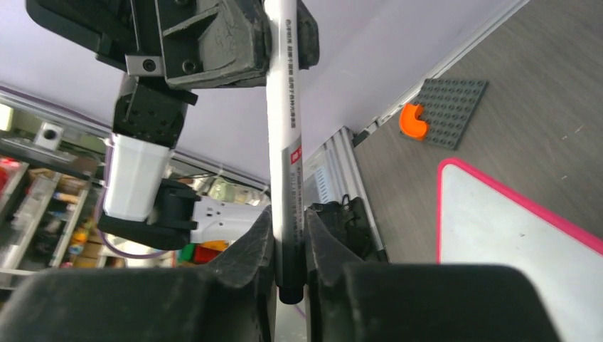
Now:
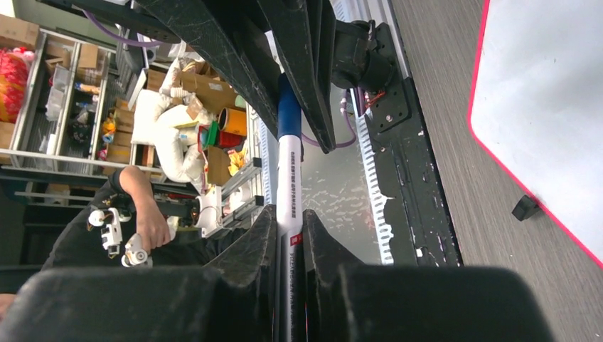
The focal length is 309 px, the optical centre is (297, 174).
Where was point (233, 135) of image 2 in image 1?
[211, 250]
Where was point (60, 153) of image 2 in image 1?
[18, 267]
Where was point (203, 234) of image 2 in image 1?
out of view
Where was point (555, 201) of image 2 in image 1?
out of view
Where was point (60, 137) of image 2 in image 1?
[24, 249]
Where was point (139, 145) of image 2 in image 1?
[108, 257]
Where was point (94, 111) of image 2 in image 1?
[66, 220]
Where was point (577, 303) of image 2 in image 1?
out of view
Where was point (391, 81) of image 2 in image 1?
[367, 252]
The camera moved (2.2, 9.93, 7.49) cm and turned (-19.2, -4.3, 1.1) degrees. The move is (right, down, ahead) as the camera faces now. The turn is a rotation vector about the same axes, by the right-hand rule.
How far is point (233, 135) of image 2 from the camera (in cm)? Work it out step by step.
In image 1: (211, 250)
Lens distortion: small
Corrected for the turn = (211, 250) rotated by (19.2, 4.3, -1.1) degrees = (238, 146)
Shift in y = 146 - 135 = 11 px
Pixels from centre = 146 - 174 = -28 px
Depth = (focal length * move down - pixels from centre * move ahead) / shift = (309 * 9.93 - (-28) * 7.49) / 11 = (3068.37 - (-209.72)) / 11 = 3278.09 / 11 = 298.0 cm
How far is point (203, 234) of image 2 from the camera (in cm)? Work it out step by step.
In image 1: out of view, so can't triangulate
Depth by eye ≈ 111.4 cm
